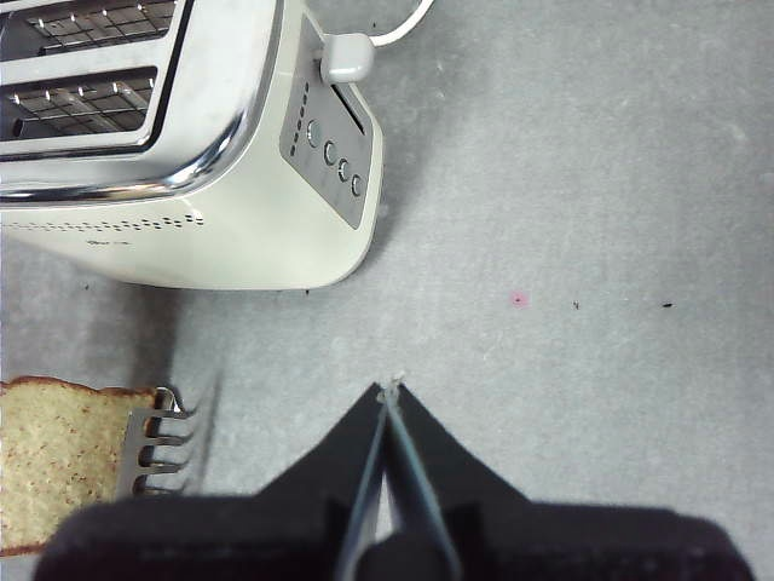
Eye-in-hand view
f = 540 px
> If the toaster located at <182, 150> should be pushed toward the grey button located at <345, 172>, do the fingers go on its left or right side in the camera image?
left
> Printed on a clear overhead transparency and flipped over, which side of the grey button located at <345, 172> would the toaster located at <182, 150> show up on, right or left?
right
